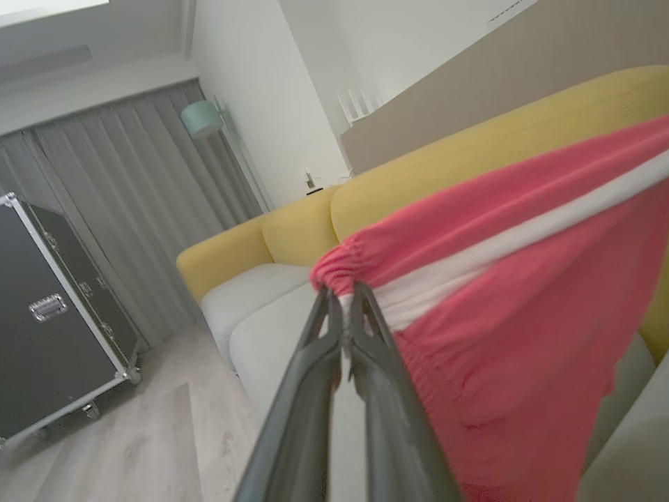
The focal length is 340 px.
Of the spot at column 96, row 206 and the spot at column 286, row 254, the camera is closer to the spot at column 286, row 254.
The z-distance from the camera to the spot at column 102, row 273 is 2.77 m.
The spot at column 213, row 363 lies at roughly 1.94 m from the camera.
